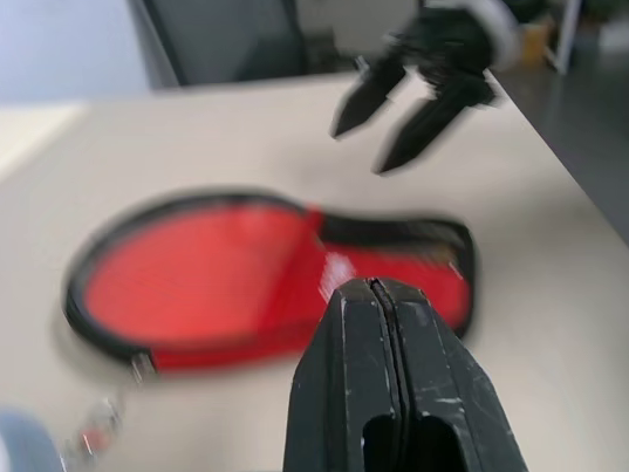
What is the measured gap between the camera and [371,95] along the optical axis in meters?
0.34

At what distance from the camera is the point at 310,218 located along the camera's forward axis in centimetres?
36.0

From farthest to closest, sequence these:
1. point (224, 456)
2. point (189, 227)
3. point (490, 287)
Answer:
point (189, 227)
point (490, 287)
point (224, 456)

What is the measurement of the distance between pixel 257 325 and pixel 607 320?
0.21m

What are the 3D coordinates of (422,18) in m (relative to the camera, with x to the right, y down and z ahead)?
(0.068, -0.137, 0.289)

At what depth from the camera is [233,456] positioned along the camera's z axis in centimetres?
22.4

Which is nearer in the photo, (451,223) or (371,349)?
(371,349)

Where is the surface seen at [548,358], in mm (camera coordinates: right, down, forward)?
(128, 67, 243)

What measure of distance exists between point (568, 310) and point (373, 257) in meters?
0.13

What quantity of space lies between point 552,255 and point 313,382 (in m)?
0.29

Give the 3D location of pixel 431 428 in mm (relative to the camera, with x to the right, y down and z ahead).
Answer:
(15, 25, 59)

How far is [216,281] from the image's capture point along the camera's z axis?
32.6 centimetres

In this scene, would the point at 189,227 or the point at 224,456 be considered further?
the point at 189,227

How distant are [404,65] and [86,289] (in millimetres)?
274

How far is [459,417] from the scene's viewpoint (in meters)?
0.06

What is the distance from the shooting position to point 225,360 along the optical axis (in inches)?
10.34

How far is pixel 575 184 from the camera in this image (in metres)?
0.38

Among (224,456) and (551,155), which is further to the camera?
(551,155)

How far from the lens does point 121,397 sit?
26.2 cm

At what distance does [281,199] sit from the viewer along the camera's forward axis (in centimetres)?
40.1

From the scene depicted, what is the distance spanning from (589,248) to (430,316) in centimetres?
28.9

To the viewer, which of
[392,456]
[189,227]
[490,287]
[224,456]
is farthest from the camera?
[189,227]

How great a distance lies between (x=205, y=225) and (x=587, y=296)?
28.6cm
